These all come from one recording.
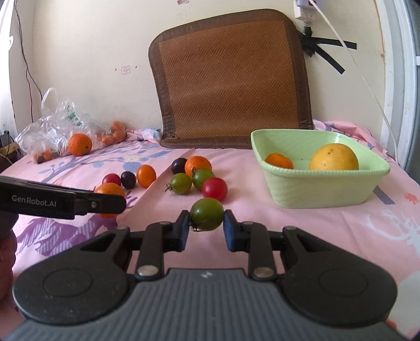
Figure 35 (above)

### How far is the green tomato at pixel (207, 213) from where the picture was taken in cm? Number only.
13.7

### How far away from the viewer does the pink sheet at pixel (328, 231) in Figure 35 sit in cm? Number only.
15.7

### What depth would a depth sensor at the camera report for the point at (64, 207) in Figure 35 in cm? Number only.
10.9

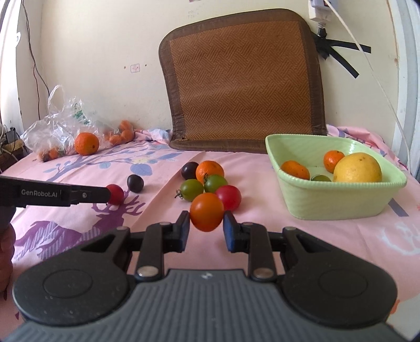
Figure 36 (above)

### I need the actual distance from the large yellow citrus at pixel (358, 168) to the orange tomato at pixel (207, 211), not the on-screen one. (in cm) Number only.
16.0

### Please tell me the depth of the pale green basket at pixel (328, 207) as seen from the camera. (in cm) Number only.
16.3

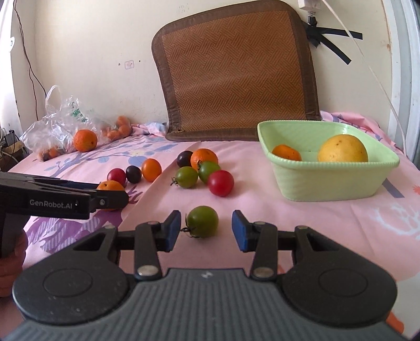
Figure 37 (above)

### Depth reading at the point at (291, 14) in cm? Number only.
31.2

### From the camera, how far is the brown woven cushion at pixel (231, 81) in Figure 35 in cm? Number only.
43.4

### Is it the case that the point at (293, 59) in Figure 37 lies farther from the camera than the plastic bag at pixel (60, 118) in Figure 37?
No

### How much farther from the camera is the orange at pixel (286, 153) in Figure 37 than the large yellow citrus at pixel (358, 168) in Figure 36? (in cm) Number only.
6.7

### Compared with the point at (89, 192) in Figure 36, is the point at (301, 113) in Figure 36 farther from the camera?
Yes

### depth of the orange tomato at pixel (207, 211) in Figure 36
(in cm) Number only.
13.6

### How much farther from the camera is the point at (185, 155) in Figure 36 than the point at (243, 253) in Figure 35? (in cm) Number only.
24.1

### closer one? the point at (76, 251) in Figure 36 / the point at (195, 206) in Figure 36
point at (76, 251) in Figure 36

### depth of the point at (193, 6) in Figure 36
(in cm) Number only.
37.6

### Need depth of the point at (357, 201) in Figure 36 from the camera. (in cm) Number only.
15.1

